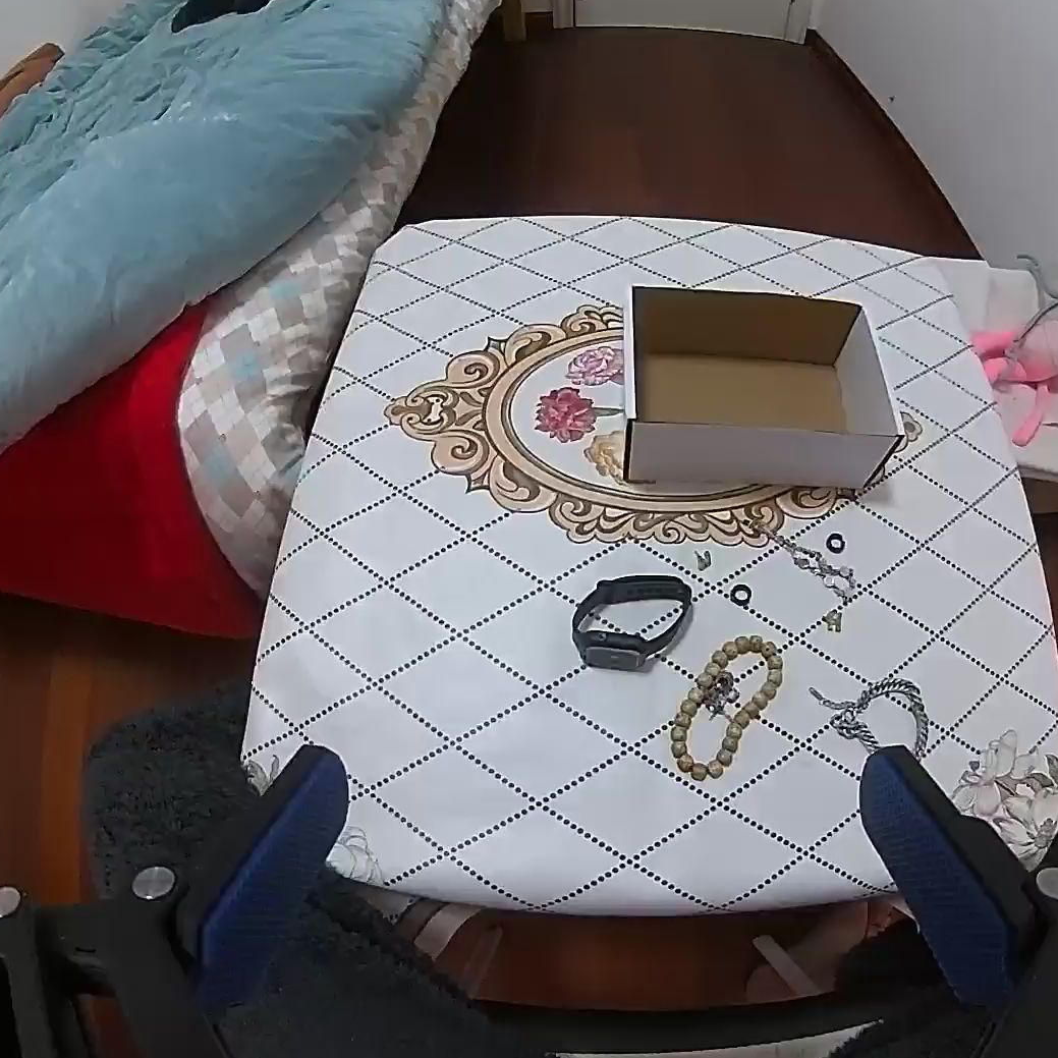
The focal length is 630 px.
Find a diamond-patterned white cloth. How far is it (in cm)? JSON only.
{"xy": [461, 498], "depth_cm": 41.6}
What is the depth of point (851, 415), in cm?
43.3
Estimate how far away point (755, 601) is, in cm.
39.2
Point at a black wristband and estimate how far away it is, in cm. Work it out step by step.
Pixel: (608, 650)
Endpoints: (632, 575), (632, 670)
Size in pixels = 670 - 575 = 95 px
True size ≈ 5.8 cm
Distance from the camera = focal length · true size / size in pixels = 630 · 5.8 / 95 = 38.5 cm
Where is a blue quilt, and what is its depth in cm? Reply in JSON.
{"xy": [167, 158], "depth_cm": 35.7}
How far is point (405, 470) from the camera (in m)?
0.424
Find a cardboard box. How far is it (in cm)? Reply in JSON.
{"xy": [744, 388], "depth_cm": 45.1}
